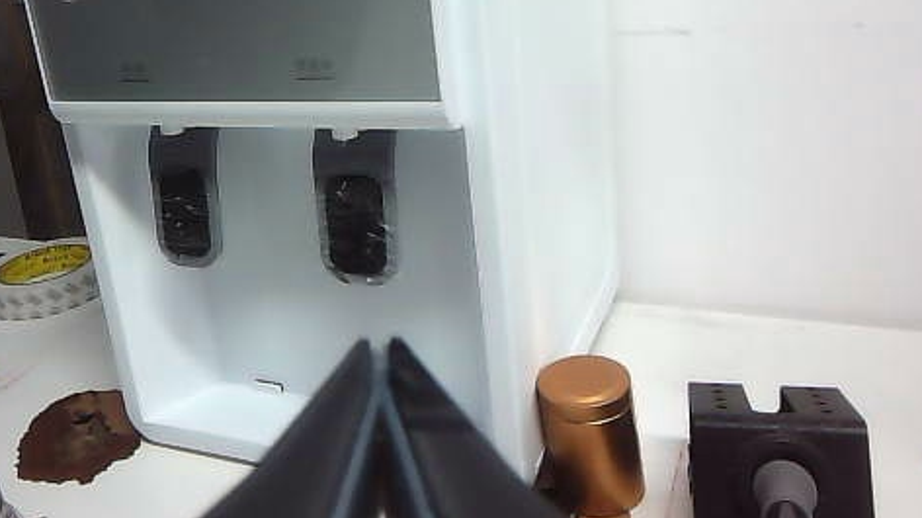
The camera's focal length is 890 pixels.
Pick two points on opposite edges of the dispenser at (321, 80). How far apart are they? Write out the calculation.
Actual size ~ 33.5 cm
Opposite edges: (47, 94), (607, 67)
Apparent size = sqrt((607 - 47)**2 + (94 - 67)**2) = 561 px
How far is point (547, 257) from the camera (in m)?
0.47
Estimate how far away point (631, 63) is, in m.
0.59
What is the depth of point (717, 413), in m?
0.40
